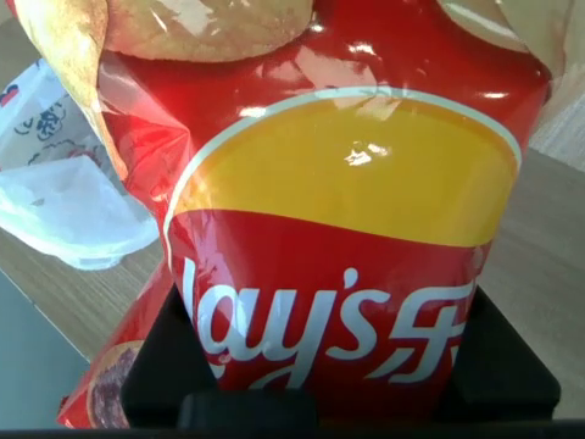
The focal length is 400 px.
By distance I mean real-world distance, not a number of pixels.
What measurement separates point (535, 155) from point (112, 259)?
1.631 ft

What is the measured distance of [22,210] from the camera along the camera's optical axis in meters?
0.38

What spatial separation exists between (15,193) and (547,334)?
0.53 m

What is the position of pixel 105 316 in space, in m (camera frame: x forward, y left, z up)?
(0.403, 0.193, -0.100)

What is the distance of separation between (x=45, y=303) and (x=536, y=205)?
54.2 centimetres

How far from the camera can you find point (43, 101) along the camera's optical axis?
439mm

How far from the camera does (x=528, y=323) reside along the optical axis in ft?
1.27

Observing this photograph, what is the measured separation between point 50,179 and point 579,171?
1.915 ft

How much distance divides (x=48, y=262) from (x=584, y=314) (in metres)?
0.55

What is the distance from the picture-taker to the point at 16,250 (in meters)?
0.44

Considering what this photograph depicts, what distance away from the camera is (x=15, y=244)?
1.456 feet

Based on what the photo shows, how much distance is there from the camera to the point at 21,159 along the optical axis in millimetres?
444

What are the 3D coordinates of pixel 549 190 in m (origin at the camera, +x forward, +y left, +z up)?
(0.458, -0.286, 0.032)

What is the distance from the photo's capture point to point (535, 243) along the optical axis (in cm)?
42.8

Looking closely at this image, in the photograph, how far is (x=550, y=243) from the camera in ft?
1.40

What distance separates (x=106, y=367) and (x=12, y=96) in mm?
445

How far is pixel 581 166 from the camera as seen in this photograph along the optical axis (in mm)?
455

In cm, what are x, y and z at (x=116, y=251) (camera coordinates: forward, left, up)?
(39.5, 17.8, -3.3)
